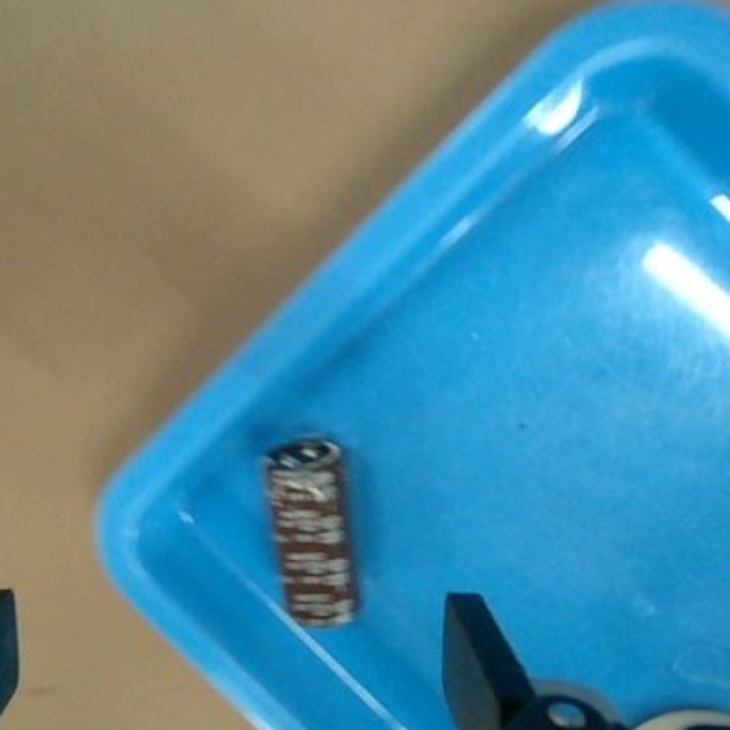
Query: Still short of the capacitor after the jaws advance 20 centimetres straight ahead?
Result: no
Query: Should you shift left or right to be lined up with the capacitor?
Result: right
